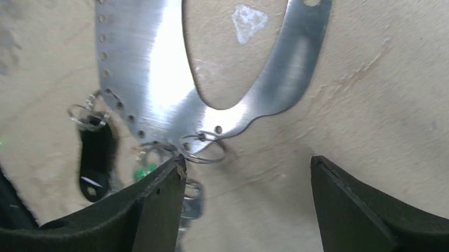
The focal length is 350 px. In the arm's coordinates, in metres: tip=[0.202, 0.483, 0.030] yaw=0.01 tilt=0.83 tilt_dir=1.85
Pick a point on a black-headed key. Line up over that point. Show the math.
Black-headed key: at (92, 158)
Where the gripper would land: (257, 151)
Gap right in the image: about -0.094 m
Gap up in the image: about -0.009 m
Image right, in the arm's axes = (cos(yaw), sin(yaw)) = (cos(0.01), sin(0.01)) = (1.000, 0.010)
Image up, in the arm's axes = (-sin(yaw), cos(yaw)) = (-0.010, 1.000)
Move = gap right * image right + gap up * image up = -0.094 * (1.000, 0.010) + (-0.009) * (-0.010, 1.000) = (-0.094, -0.010) m
New position = tip + move = (0.202, 0.483) + (-0.094, -0.010) = (0.108, 0.473) m
Distance to move = sqrt((-0.094)^2 + (-0.010)^2) = 0.095 m
Lined up already (within 0.02 m)? 0.095 >= 0.02, so no
